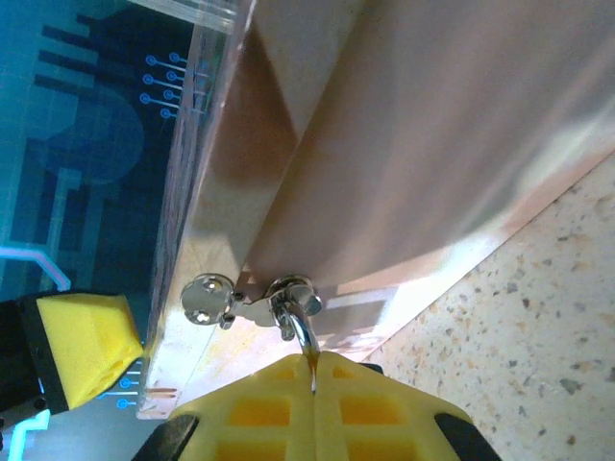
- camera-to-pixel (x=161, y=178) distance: 713 mm
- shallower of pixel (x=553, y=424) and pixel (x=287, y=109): pixel (x=287, y=109)
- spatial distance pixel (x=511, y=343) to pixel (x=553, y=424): 20 mm
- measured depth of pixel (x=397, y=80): 60 mm
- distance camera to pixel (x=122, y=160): 685 mm
